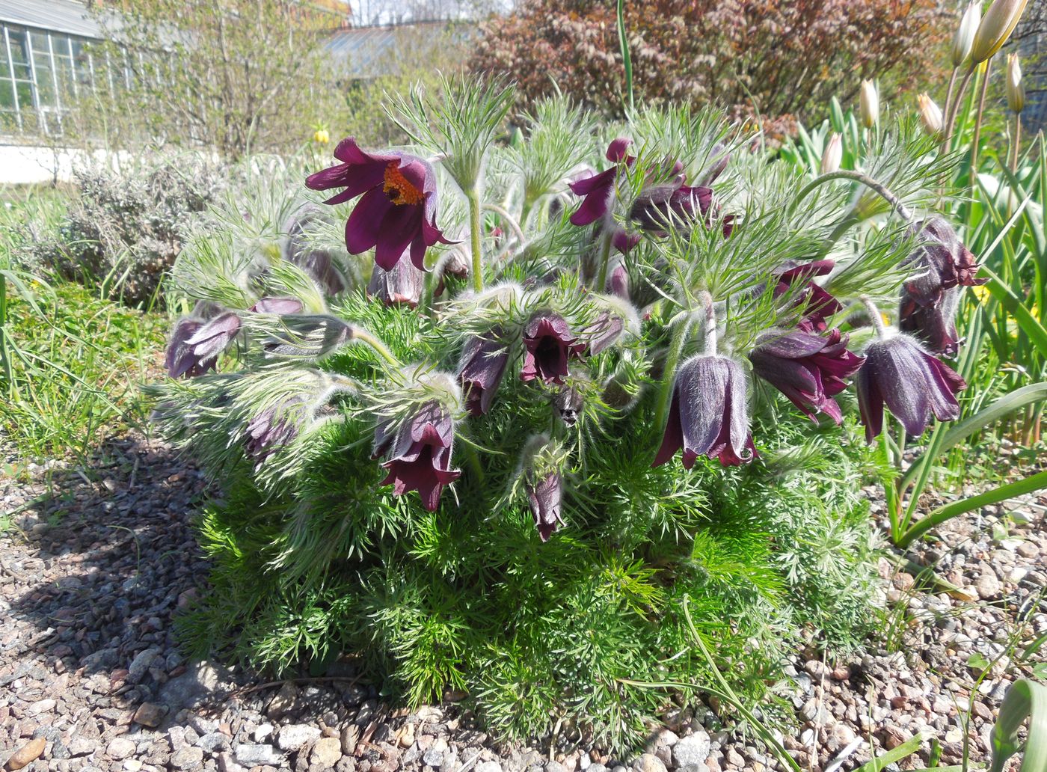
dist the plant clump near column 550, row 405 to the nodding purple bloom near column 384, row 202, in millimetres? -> ~106 millimetres
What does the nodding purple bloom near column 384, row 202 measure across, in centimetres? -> I'd say 5 centimetres.
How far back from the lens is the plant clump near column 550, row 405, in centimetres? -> Somewhere near 38 centimetres.
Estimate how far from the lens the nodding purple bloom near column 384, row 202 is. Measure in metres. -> That's 0.37 metres.
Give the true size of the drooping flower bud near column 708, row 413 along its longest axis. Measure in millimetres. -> 39 millimetres.
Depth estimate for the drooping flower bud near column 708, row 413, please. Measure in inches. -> Roughly 12 inches.
